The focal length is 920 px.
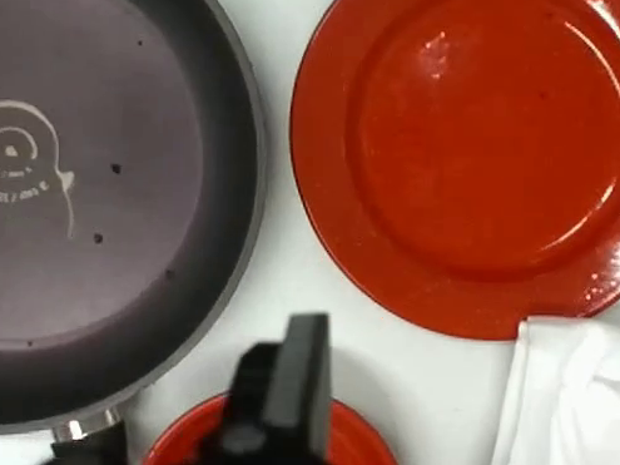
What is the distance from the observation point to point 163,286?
579 mm

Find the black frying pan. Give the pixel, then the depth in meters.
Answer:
(3, 147), 0.576 meters

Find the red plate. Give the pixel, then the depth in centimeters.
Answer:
(497,127), 56.2 centimeters

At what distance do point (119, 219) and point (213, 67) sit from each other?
114 millimetres

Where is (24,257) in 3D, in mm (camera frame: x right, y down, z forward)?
(-172, 16, 581)

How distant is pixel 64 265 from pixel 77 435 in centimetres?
10.3

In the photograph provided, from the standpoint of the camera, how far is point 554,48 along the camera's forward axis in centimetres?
55.5

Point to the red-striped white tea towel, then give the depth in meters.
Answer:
[616,441], 0.548 meters

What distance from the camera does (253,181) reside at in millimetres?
528

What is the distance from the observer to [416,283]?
1.862 ft

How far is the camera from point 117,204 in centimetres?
57.7

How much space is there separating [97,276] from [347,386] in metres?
0.172

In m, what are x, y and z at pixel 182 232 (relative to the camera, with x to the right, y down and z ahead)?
(-0.078, 0.000, 0.580)

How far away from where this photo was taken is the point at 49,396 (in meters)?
0.553

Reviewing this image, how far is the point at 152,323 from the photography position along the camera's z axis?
571mm

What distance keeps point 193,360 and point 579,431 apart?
0.248 metres

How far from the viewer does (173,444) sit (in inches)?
22.49
